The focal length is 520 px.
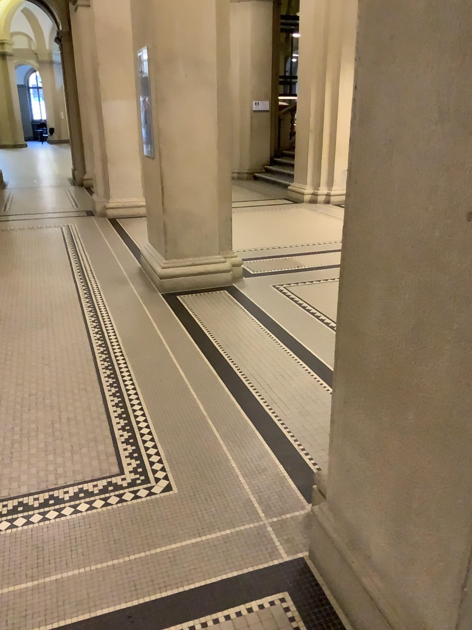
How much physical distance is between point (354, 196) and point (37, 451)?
1.99 m

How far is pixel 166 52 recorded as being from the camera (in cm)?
430

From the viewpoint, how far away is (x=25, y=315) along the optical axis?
4.25m

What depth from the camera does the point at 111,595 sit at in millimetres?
1810

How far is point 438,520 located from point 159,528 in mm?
1213

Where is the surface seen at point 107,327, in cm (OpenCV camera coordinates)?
(-99, 10, 403)

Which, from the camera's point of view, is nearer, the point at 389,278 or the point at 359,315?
the point at 389,278

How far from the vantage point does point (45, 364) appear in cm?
345

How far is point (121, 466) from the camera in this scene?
2.46 meters

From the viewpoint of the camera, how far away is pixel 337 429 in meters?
1.71

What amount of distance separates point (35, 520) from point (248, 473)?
36.2 inches

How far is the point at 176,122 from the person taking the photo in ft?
14.8

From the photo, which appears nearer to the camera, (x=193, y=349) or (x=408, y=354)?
(x=408, y=354)

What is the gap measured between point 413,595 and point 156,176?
402 centimetres

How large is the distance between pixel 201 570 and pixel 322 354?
1924 mm

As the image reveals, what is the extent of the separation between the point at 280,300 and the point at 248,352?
3.34 feet

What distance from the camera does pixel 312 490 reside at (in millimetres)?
2180

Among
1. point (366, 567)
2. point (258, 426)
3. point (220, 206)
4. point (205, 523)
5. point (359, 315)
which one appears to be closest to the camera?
point (359, 315)

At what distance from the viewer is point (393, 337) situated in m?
1.34

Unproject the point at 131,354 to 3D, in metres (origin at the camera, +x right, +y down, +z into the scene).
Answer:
(-0.71, 0.27, 3.60)

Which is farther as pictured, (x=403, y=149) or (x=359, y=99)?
(x=359, y=99)

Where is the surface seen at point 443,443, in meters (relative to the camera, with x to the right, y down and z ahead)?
(0.47, 0.29, 1.20)

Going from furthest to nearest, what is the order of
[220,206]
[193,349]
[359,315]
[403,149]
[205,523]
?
[220,206], [193,349], [205,523], [359,315], [403,149]
